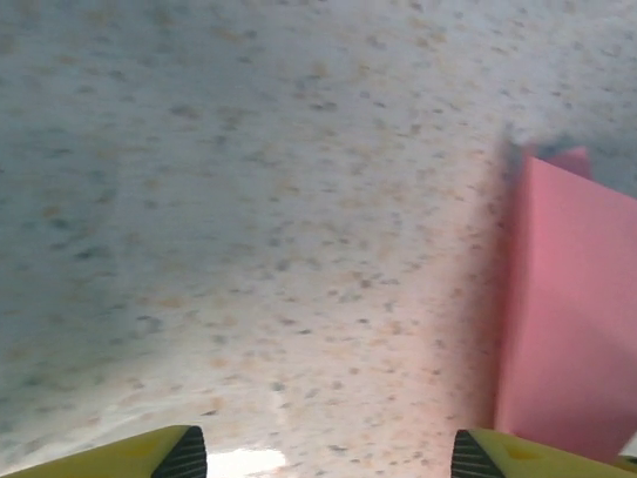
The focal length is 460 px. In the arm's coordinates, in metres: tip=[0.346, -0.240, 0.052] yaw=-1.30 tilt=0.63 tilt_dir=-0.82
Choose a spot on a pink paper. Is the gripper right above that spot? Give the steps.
Pink paper: pixel (600, 337)
Where the gripper would land: (249, 380)
Offset right in the picture ≈ 0.120 m
Offset up in the picture ≈ 0.001 m
Picture right, in the arm's axes = (cos(yaw), sin(yaw)) = (cos(-1.30), sin(-1.30)) = (0.267, -0.964)
Picture up, in the arm's axes = (-sin(yaw), cos(yaw)) = (0.964, 0.267)
Move = offset right × picture right + offset up × picture up = 0.120 × (0.267, -0.964) + 0.001 × (0.964, 0.267) = (0.033, -0.115) m
Target = tip + move = (0.346, -0.240) + (0.033, -0.115) = (0.379, -0.355) m
Length of the move = √(0.033² + (-0.115)²) = 0.120 m
Lined up (within 0.02 m)? 0.120 ≥ 0.02, so no
